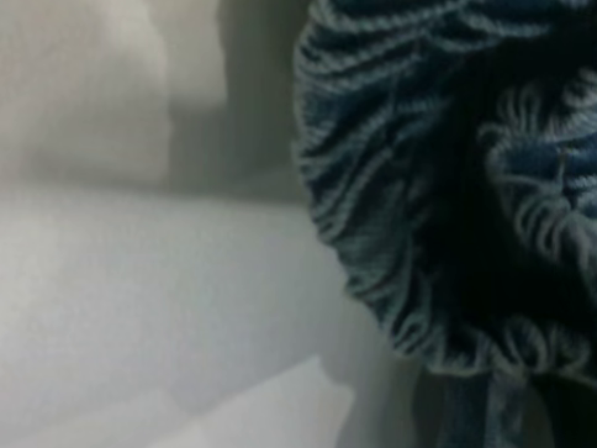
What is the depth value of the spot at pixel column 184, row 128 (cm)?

Approx. 9.4 centimeters.

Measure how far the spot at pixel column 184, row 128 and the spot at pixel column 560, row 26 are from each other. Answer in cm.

Approx. 5.1 centimeters.

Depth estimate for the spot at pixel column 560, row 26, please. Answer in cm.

Approx. 10.1 centimeters.

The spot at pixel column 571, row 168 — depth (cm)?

Approx. 10.9 centimeters.

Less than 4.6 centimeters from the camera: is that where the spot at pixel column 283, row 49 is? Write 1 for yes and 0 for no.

0

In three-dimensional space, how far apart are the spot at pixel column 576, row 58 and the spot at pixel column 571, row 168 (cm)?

Approx. 1.6 centimeters.

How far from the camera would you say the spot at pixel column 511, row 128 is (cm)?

Approx. 10.5 centimeters.

